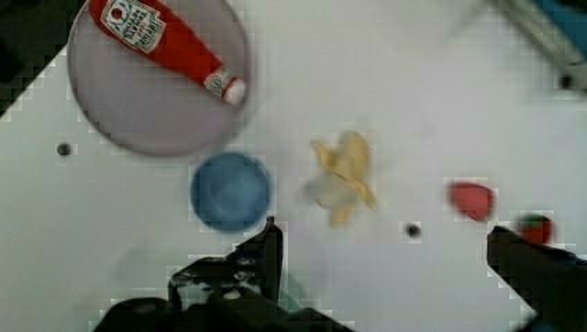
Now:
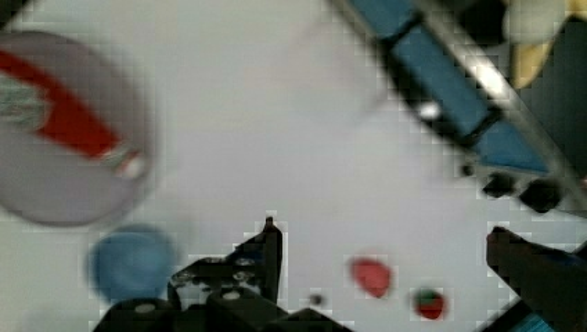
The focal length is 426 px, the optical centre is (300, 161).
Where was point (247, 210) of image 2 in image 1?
hidden
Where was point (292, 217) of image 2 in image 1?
hidden
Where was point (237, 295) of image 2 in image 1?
on the gripper
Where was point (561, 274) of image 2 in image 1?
on the gripper
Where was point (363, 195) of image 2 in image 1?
hidden
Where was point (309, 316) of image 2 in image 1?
on the gripper
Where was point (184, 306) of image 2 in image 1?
on the gripper
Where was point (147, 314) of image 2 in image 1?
on the gripper
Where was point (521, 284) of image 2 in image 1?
on the gripper
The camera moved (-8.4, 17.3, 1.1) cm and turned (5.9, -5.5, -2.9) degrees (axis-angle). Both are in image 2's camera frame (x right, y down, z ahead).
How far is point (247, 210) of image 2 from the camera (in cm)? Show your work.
Match in image 1: hidden, so can't triangulate
Depth by eye ≈ 55.7 cm
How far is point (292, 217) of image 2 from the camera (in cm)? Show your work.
Match in image 1: hidden, so can't triangulate
Depth by eye ≈ 55.6 cm
